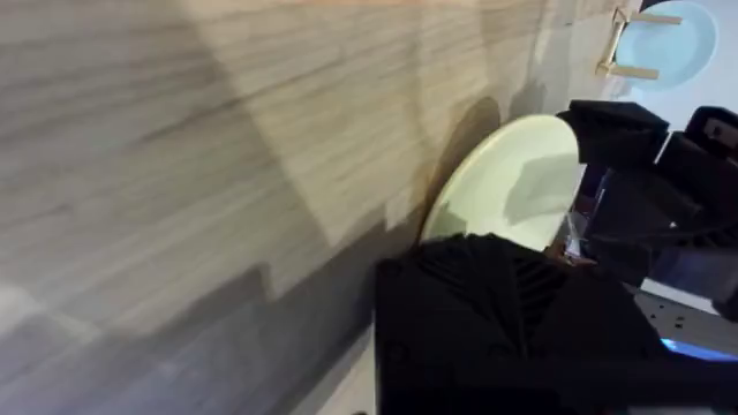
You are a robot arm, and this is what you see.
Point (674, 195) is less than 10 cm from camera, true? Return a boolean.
False
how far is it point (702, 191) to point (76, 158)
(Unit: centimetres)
Approx. 29.9 cm
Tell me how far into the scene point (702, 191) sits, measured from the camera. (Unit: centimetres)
Approx. 24.3 cm
